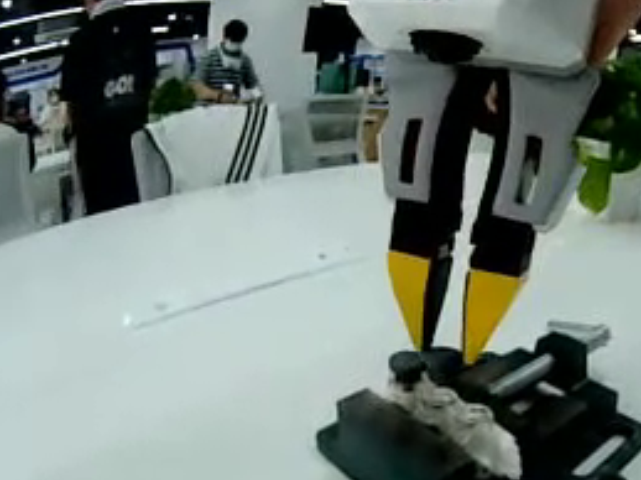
Input: Depth reading at the point at 194,221, in cm? Tell me briefly.
Output: It's 85.6 cm away.
Input: Could you estimate how much farther the point at 280,171 is from the camera than the point at 597,278, in cm? Tell me briefly.
Output: Approximately 74.3 cm.
Input: How far back from the lens is the point at 486,18, in cm? Tell me briefly.
Output: About 12.8 cm from the camera.
Input: What's the depth to the point at 280,290, in cm? Tell me briefly.
Output: Close to 52.6 cm.
